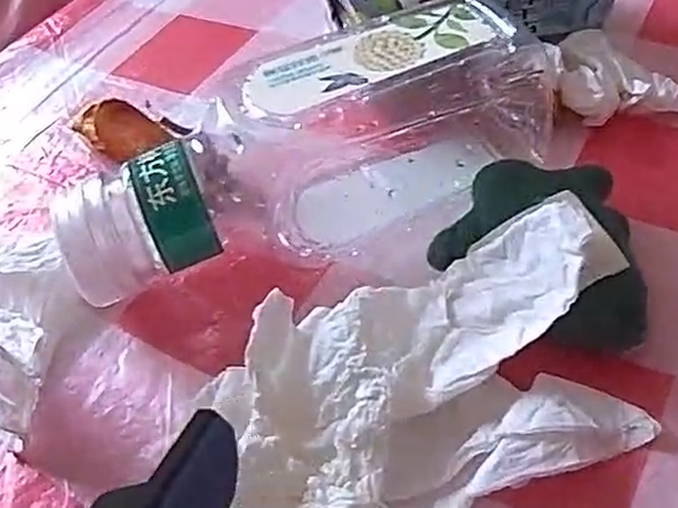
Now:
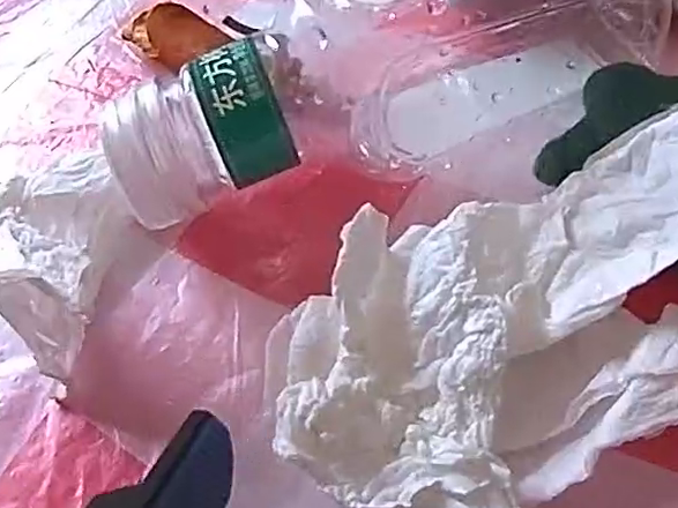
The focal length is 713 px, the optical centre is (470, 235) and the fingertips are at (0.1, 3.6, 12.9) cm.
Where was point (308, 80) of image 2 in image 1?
[229, 179]
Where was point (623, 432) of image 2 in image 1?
[491, 483]
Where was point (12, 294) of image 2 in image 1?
out of view
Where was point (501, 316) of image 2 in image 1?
[387, 385]
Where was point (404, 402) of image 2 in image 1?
[306, 458]
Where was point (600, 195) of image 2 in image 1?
[478, 280]
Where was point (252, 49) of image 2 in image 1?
[182, 150]
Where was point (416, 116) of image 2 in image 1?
[322, 210]
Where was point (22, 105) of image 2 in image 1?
out of view
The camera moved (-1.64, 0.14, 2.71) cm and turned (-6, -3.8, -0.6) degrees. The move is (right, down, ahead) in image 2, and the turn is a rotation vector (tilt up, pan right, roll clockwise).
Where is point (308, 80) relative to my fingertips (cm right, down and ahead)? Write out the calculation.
Same point in image 1: (229, 179)
Lens distortion: too large to triangulate
Depth ~ 17.1 cm
Right of the camera ~ -4.0 cm
Down from the camera ~ -3.9 cm
Offset = (right, down, depth) - fingertips = (-4.0, -3.9, 17.1) - (0.1, 3.6, 12.9) = (-4.1, -7.5, 4.2) cm
Between the fingers? no
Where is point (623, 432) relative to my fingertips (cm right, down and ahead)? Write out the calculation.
Same point in image 1: (491, 483)
Lens distortion: small
Without the rotation = (491, 483) rotated by (6, 3.8, 0.6) degrees = (535, 403)
Disparity in x = 535 - 623 = -88 px
Pixels from centre = 535 - 470 = 65 px
Depth = (focal length * move right - pixels from centre * move ahead) / disparity = (713 * (-1.64) - 65 * 2.71) / (-88) = (-1169.32 - 176.15) / (-88) = -1345.47 / (-88) = 15.3 cm
Right of the camera ~ 3.4 cm
Down from the camera ~ 4.4 cm
Offset = (right, down, depth) - fingertips = (3.4, 4.4, 15.3) - (0.1, 3.6, 12.9) = (3.3, 0.8, 2.4) cm
Between the fingers? no
